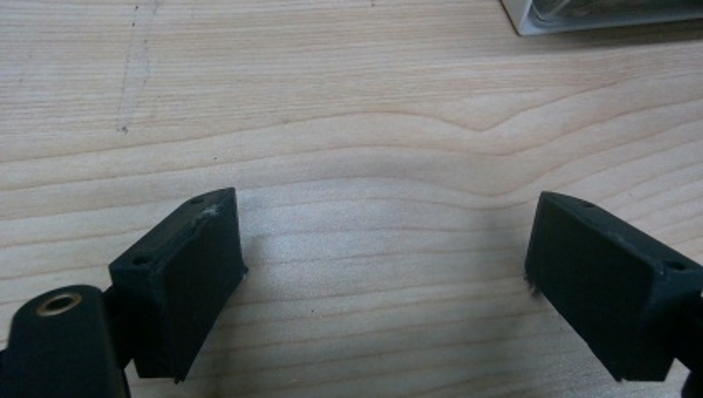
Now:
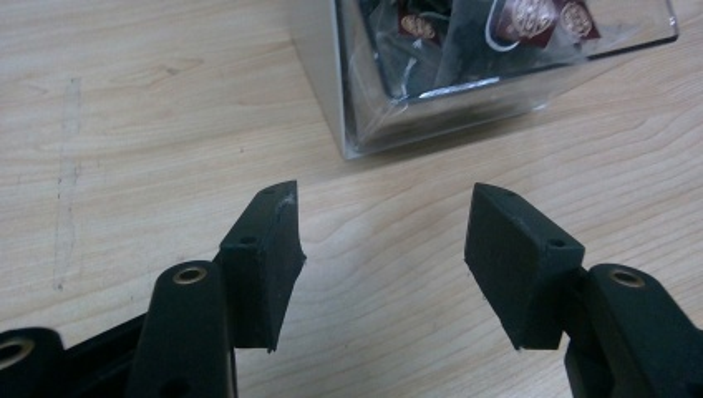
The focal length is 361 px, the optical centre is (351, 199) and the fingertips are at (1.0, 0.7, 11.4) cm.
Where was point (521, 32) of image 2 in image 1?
out of view
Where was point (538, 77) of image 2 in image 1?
out of view
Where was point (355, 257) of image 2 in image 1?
[537, 160]
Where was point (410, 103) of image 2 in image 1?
out of view
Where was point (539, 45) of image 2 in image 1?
out of view
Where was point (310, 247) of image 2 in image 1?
[466, 137]
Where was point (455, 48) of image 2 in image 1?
out of view
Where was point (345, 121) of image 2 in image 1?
out of view
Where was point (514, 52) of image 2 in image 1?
out of view
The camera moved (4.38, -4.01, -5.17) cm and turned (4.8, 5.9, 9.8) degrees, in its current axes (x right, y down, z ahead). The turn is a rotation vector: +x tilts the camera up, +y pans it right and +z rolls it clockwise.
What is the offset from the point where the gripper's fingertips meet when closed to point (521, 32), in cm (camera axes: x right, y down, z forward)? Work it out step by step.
Match in image 1: out of view, so can't triangulate
Estimated depth: about 12.7 cm
Right of the camera = (x - centre x) * depth / focal length = (521 - 351) * 12.7 / 361 = 6.0 cm
Down from the camera = (y - centre y) * depth / focal length = (32 - 199) * 12.7 / 361 = -5.9 cm
Offset = (right, down, depth) - fingertips = (6.0, -5.9, 12.7) - (1.0, 0.7, 11.4) = (5.0, -6.6, 1.3) cm
Is that point where the fingertips would close? no
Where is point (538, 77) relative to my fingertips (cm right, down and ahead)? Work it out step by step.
Match in image 1: out of view, so can't triangulate
Estimated depth: about 14.0 cm
Right of the camera = (x - centre x) * depth / focal length = (538 - 351) * 14.0 / 361 = 7.3 cm
Down from the camera = (y - centre y) * depth / focal length = (77 - 199) * 14.0 / 361 = -4.7 cm
Offset = (right, down, depth) - fingertips = (7.3, -4.7, 14.0) - (1.0, 0.7, 11.4) = (6.3, -5.4, 2.6) cm
Is that point where the fingertips would close? no
